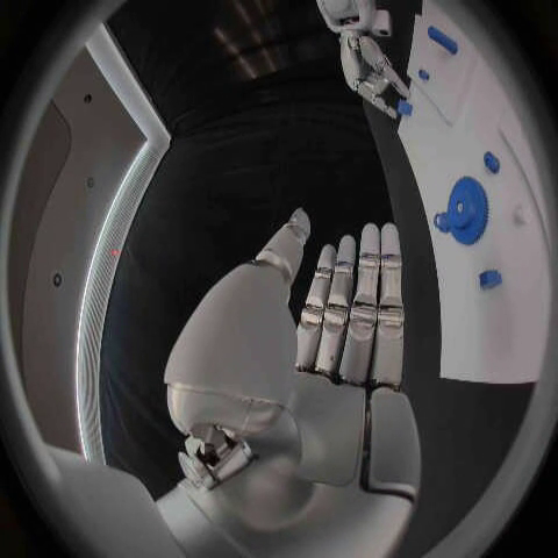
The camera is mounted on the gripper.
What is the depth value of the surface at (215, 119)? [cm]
I'd say 106.0 cm.
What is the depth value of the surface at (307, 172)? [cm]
I'd say 73.9 cm.
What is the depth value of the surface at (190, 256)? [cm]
I'd say 67.9 cm.
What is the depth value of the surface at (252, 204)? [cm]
I'd say 73.3 cm.
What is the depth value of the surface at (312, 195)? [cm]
I'd say 69.2 cm.
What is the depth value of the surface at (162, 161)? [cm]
I'd say 100.3 cm.
